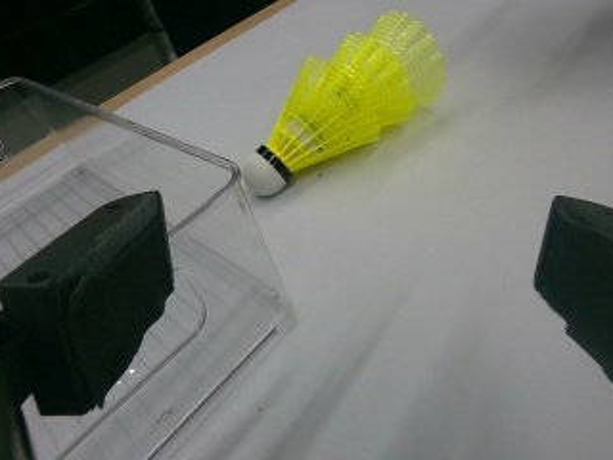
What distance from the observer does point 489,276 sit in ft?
0.588

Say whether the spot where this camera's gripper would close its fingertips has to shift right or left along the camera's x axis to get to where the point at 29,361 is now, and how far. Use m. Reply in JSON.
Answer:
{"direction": "left", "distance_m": 0.057}

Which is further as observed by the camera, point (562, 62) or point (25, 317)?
point (562, 62)

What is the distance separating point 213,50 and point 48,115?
0.828 feet

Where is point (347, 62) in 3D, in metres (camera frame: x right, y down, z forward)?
(0.025, -0.102, 0.251)

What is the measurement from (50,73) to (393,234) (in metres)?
1.853

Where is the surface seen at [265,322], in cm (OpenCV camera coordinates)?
(-1.8, 4.2, 18.8)

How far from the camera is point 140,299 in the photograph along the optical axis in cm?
8.1

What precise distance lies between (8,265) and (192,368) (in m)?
0.168

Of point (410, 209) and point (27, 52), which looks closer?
point (410, 209)

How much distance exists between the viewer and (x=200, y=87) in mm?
416

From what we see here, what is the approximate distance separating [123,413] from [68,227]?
0.159 m

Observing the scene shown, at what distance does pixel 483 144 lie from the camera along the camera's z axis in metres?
0.247

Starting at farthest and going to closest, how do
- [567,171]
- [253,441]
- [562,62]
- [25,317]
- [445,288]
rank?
[562,62], [567,171], [445,288], [253,441], [25,317]

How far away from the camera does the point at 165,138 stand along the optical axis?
6.56 inches

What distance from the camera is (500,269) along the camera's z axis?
181 millimetres

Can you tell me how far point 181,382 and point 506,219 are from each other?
0.169 meters

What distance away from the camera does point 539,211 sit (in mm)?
199

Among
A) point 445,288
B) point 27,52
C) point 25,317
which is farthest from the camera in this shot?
point 27,52

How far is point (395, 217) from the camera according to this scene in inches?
8.65

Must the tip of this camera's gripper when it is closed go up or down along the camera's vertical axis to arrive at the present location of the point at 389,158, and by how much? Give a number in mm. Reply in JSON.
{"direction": "up", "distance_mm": 47}

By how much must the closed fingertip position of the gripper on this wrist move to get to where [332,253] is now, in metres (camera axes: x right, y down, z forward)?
(-0.001, 0.010, 0.101)

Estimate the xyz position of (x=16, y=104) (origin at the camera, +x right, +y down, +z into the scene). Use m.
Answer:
(-0.201, -0.087, 0.295)

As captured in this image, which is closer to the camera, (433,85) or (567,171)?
(567,171)

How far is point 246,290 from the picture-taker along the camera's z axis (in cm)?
16.1

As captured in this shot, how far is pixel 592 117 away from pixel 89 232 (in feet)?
0.908

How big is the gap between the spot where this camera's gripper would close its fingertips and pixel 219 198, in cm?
4.6
